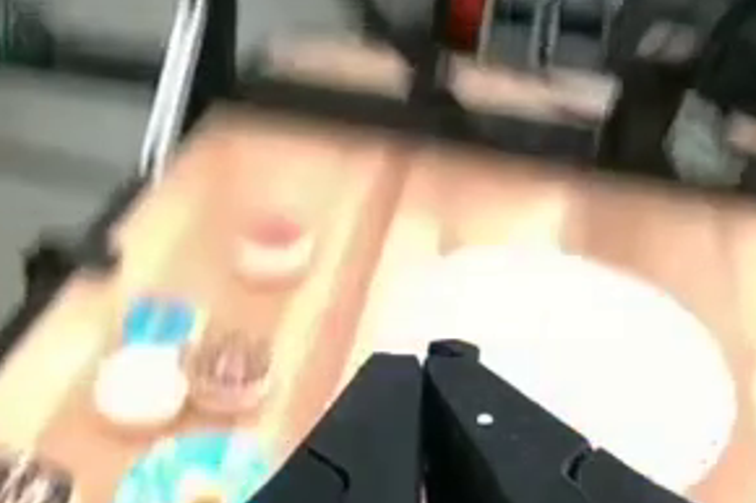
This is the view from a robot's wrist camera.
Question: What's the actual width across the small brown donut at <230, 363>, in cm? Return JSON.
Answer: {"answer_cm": 4.4}

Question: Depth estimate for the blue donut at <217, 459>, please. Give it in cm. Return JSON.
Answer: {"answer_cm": 38.7}

